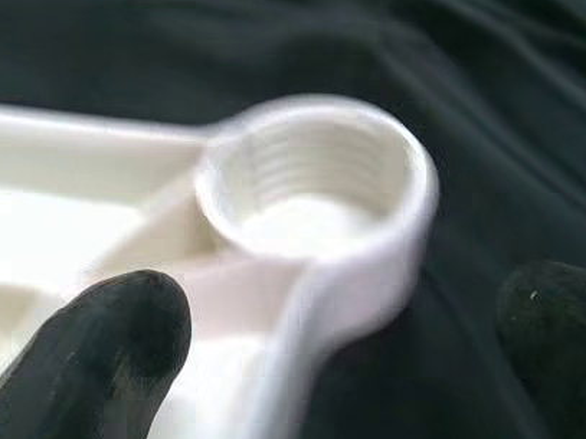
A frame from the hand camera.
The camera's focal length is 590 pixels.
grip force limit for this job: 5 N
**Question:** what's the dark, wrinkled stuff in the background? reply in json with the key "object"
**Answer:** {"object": "fabric"}

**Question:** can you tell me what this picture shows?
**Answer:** a blurry close-up of a white plastic part with a hollow round corner and dividing walls, on dark fabric, with two black gripper fingertips at the edges.

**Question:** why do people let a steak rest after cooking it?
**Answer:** resting helps the meat hold onto its juices when you cut it.

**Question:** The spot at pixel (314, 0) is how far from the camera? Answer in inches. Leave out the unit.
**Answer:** 9.5

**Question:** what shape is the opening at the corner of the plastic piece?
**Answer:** round, like a short cylinder

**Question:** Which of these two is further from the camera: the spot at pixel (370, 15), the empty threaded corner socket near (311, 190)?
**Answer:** spot at pixel (370, 15)

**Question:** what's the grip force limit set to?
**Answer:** 5 N

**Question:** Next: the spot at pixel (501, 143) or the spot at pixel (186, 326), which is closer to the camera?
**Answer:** spot at pixel (186, 326)

